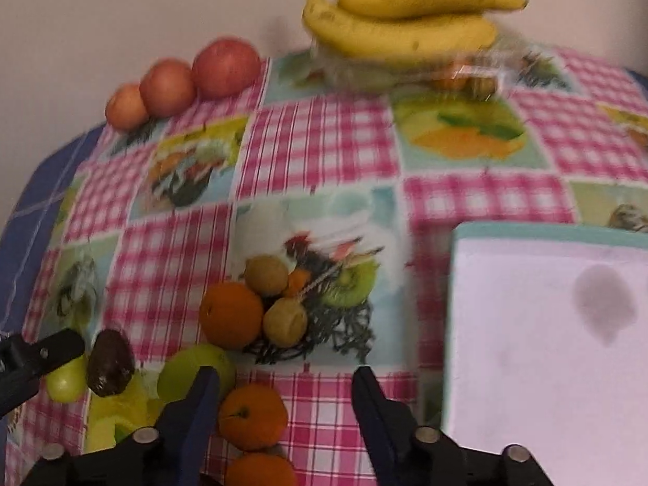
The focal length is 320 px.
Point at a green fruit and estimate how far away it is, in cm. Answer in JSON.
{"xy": [352, 287], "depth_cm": 18.5}
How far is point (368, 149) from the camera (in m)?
0.21
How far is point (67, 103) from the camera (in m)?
0.40
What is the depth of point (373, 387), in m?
0.10
